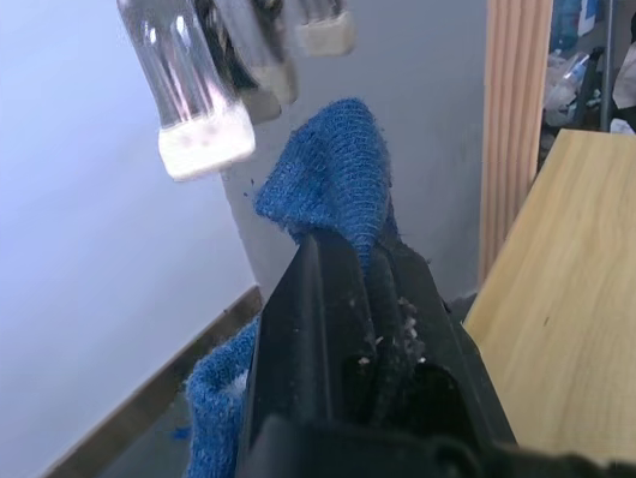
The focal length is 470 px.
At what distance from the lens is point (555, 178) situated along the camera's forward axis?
411 mm

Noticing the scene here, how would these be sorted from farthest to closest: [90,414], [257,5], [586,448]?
[90,414]
[586,448]
[257,5]

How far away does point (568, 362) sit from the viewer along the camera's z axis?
27.1cm

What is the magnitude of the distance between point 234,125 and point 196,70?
16 millimetres

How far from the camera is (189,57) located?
0.107 metres

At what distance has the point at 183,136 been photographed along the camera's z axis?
4.24 inches

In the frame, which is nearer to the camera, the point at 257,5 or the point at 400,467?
the point at 400,467

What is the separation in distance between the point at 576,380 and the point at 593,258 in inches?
3.93

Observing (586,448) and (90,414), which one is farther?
(90,414)

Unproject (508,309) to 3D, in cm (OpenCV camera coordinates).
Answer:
(12.5, 4.6, 31.5)

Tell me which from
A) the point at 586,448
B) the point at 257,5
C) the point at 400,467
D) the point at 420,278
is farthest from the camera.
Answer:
the point at 586,448

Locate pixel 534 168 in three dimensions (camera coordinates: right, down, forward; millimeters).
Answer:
(198, -64, 431)

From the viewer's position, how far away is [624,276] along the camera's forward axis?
0.987 feet

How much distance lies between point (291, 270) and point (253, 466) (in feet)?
0.102

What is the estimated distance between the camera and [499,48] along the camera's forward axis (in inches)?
14.47

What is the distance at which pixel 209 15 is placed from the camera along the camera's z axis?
4.30 inches

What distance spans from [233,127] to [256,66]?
1.07 inches

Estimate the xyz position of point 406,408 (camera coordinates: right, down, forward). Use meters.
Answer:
(0.012, 0.023, 0.065)

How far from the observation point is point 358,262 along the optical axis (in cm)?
7.7

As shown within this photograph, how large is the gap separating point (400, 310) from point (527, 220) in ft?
1.128

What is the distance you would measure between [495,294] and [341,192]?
264mm

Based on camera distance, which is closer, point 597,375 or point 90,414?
point 597,375

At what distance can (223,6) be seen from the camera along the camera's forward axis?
111 millimetres
